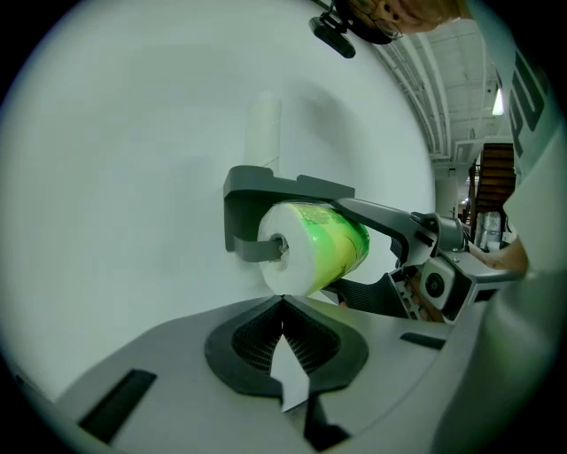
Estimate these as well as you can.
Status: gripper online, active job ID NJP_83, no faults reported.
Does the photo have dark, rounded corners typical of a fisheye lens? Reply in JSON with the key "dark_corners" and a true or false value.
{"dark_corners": true}
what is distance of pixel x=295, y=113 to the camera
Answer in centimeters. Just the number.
21.3
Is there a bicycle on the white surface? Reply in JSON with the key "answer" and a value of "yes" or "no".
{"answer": "no"}
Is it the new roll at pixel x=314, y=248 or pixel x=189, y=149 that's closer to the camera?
new roll at pixel x=314, y=248
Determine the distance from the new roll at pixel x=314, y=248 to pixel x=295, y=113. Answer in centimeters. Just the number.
26.7
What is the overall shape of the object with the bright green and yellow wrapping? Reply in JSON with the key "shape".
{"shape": "cylinder"}
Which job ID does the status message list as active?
The active job ID is NJP_83.
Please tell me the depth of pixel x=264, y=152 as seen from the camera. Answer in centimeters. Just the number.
11.7
